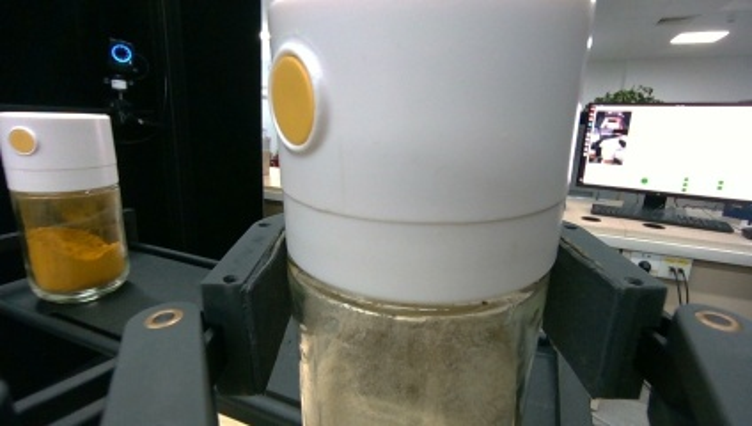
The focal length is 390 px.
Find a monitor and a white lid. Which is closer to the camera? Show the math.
Monitor: pixel (662, 149), depth ≈ 138.9 cm
White lid: pixel (55, 144), depth ≈ 21.7 cm
Depths: 21.7 < 138.9
Closer to the camera: white lid
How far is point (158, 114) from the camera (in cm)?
129.5
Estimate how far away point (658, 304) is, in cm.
7.0
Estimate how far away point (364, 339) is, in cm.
6.9
